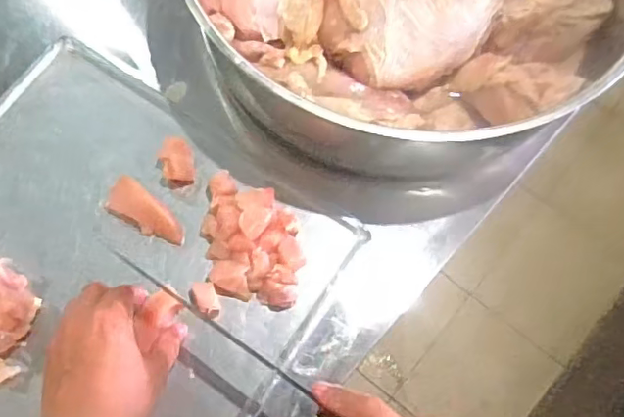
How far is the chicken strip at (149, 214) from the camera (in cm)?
44.5
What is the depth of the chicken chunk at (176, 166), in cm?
45.9
